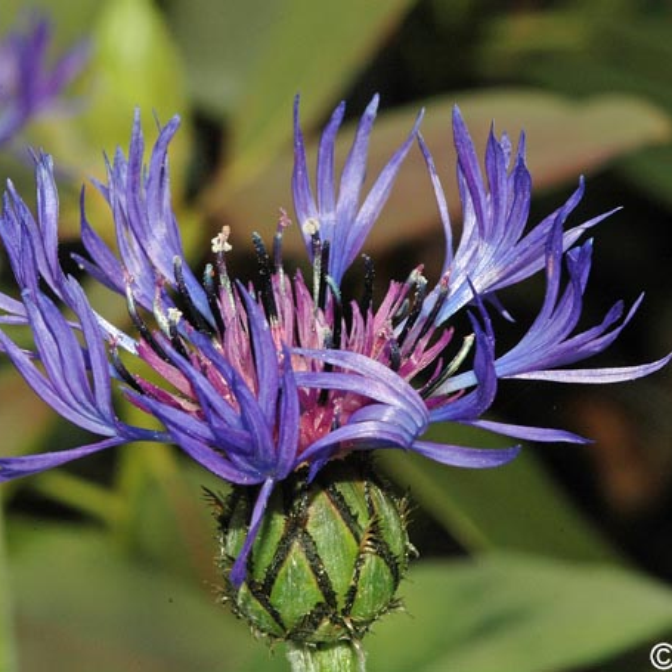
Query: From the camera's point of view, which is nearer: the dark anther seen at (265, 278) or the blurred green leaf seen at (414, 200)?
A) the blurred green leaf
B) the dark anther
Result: B
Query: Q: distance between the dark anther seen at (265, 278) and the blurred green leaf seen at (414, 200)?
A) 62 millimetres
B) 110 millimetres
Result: A
